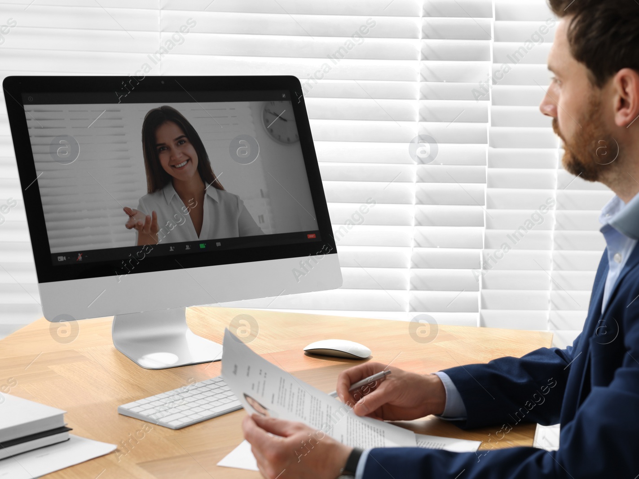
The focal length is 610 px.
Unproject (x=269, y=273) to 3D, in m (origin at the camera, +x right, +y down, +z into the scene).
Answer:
(-0.11, 0.07, 1.31)

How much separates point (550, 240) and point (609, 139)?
1.18 metres

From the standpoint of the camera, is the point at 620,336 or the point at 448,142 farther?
the point at 448,142

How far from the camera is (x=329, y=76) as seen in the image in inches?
79.2

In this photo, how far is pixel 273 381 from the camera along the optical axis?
0.87 m

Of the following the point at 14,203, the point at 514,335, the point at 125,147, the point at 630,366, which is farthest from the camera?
the point at 14,203

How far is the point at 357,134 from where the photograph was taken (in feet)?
6.63

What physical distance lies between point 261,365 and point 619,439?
0.47 meters

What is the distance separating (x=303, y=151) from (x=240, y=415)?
638 mm

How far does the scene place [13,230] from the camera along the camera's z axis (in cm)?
203

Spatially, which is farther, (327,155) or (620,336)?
(327,155)

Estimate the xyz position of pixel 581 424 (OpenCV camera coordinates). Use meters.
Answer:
(0.30, 0.21, 0.70)

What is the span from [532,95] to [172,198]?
4.24 ft

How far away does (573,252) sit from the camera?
6.63 feet

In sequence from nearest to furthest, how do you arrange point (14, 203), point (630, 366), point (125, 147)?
1. point (630, 366)
2. point (125, 147)
3. point (14, 203)

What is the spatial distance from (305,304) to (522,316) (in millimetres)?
739

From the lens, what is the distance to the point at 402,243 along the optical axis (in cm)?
205

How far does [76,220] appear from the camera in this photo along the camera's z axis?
116cm

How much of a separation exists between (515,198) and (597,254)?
1.10 feet

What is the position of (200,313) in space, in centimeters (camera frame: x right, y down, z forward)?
(-32, 20, 165)

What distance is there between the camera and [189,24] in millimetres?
1976

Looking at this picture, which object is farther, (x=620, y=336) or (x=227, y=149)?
(x=227, y=149)

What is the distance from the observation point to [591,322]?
89cm
